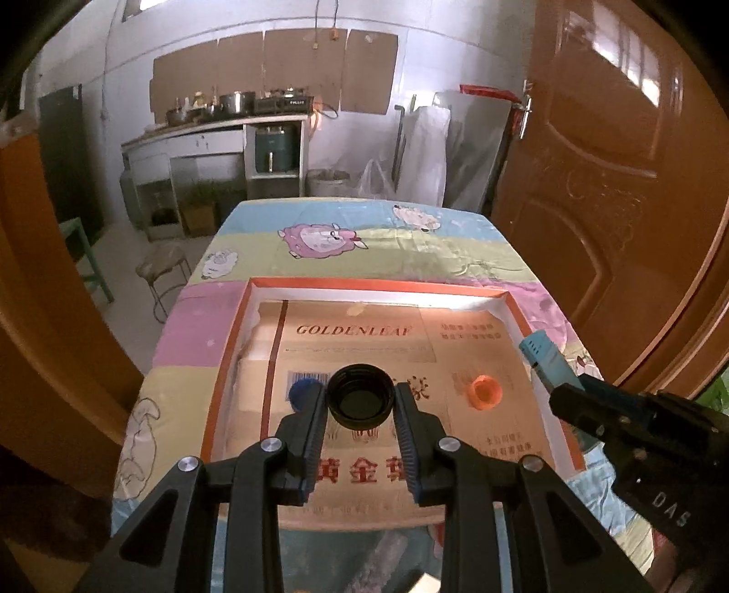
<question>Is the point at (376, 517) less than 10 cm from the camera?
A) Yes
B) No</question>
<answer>B) No</answer>
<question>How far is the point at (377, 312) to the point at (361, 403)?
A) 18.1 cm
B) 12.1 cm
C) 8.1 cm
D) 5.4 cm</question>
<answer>A) 18.1 cm</answer>
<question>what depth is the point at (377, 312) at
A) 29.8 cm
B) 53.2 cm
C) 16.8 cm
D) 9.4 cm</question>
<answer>A) 29.8 cm</answer>
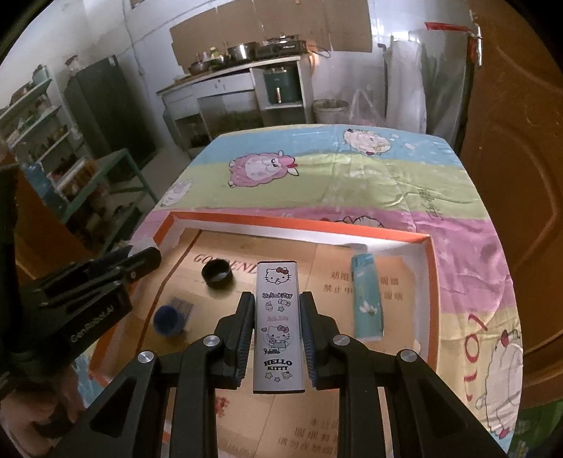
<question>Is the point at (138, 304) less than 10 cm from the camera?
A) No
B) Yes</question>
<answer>A) No</answer>
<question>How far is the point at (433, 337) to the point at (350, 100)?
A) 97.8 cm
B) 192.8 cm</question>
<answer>B) 192.8 cm</answer>
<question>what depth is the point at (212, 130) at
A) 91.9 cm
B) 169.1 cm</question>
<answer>B) 169.1 cm</answer>
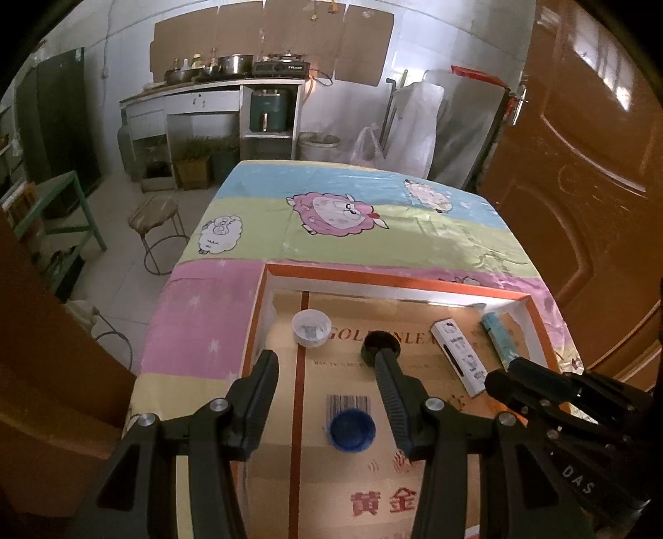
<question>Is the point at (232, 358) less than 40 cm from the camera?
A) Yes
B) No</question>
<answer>A) Yes</answer>
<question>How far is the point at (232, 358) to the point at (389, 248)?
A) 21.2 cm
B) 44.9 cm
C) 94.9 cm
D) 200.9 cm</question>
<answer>A) 21.2 cm</answer>
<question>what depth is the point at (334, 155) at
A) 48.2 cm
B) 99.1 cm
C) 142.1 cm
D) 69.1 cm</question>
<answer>C) 142.1 cm</answer>
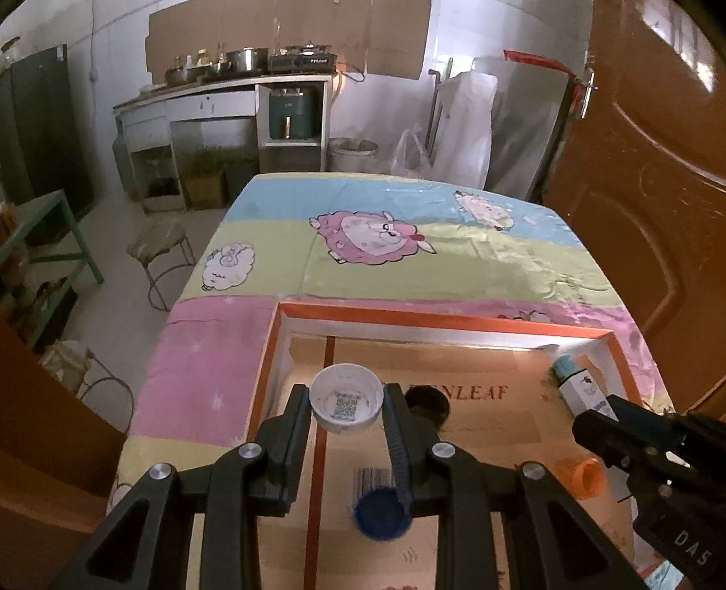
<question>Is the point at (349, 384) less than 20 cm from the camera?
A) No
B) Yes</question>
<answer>B) Yes</answer>
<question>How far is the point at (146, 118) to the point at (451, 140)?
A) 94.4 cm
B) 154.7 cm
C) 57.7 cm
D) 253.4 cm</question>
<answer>B) 154.7 cm</answer>
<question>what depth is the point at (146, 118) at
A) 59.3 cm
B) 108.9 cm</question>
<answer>B) 108.9 cm</answer>
